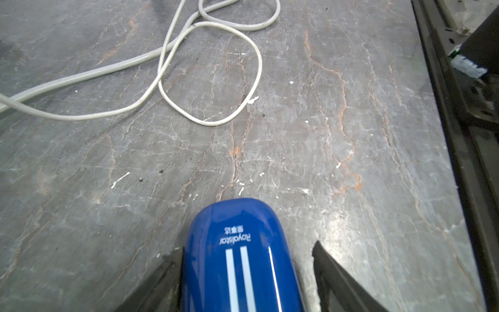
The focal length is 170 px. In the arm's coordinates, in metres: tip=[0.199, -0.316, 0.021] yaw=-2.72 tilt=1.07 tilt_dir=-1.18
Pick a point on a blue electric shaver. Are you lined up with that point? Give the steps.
Blue electric shaver: pixel (237, 259)
Going straight down, the gripper lands at: (248, 256)
Offset right in the image: about -0.006 m
Offset up in the image: about -0.004 m
Image right, in the arm's axes = (cos(yaw), sin(yaw)) = (cos(-2.72), sin(-2.72)) = (-0.912, -0.409)
Image up, in the arm's axes = (-sin(yaw), cos(yaw)) = (0.409, -0.912)
Move = offset right * image right + offset up * image up = -0.006 * (-0.912, -0.409) + (-0.004) * (0.409, -0.912) = (0.004, 0.006) m
New position = tip + move = (0.199, -0.316) + (0.004, 0.006) = (0.203, -0.310) m
Length of the move = sqrt(0.004^2 + 0.006^2) = 0.007 m
Lined up (within 0.02 m)? 0.007 < 0.02, so yes
